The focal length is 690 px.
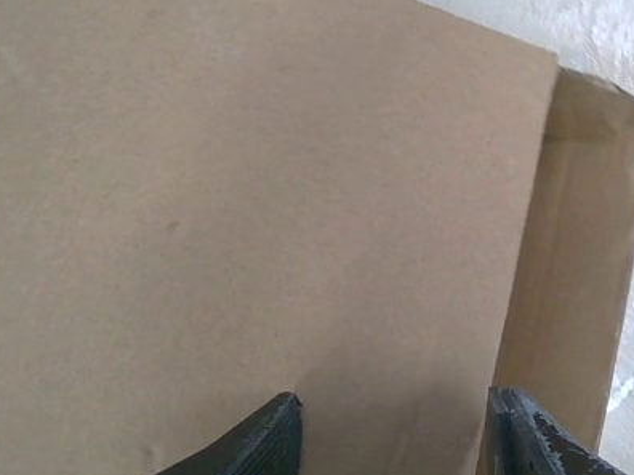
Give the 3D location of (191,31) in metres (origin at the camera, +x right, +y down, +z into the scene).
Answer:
(-0.026, -0.044, 0.157)

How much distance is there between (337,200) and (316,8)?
0.043m

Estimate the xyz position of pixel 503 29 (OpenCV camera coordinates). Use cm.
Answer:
(6.6, -7.3, 23.9)

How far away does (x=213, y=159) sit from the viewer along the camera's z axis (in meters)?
0.153

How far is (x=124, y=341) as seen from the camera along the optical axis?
0.147m

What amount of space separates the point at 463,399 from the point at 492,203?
4.4cm

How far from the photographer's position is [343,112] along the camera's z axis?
0.507ft

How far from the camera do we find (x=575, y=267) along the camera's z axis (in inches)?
8.15

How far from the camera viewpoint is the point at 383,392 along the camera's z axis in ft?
0.476

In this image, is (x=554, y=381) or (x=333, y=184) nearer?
(x=333, y=184)

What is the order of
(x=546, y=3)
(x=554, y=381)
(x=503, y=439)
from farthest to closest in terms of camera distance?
1. (x=546, y=3)
2. (x=554, y=381)
3. (x=503, y=439)

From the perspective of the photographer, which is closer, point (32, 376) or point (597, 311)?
point (32, 376)

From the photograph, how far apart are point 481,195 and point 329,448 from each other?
0.065 m

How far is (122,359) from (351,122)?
0.069 m

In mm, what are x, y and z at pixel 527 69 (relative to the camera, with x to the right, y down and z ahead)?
(50, -40, 160)

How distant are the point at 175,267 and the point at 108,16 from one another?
0.055 m

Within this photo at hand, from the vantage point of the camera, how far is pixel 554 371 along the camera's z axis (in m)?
0.203

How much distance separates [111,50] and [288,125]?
3.9cm

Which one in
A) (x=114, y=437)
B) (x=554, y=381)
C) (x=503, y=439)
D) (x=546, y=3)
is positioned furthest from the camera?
(x=546, y=3)

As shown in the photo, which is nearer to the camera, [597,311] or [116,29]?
[116,29]

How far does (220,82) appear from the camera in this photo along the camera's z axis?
0.509 feet

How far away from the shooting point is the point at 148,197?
0.152 m

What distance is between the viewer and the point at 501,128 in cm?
15.6
